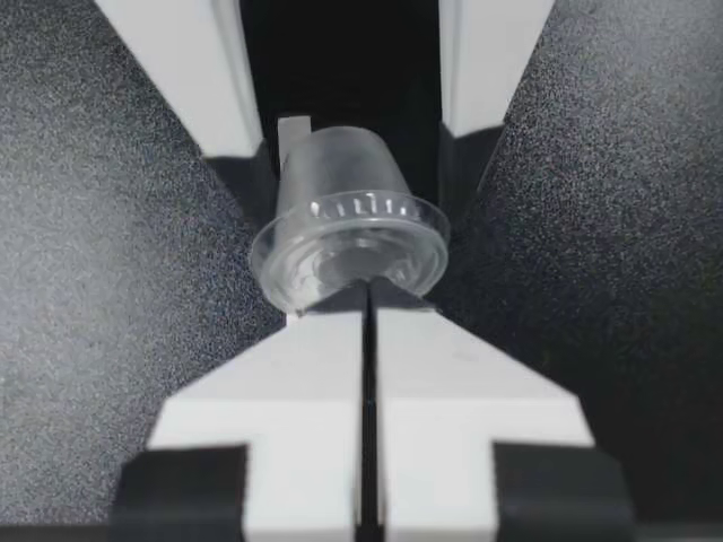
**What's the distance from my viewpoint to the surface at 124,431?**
17.7 cm

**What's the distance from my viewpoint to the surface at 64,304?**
18.2 cm

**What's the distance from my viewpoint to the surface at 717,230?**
17.8 cm

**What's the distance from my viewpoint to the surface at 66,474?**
17.6 cm

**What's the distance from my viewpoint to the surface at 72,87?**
18.8 cm

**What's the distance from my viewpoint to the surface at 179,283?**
18.1 cm

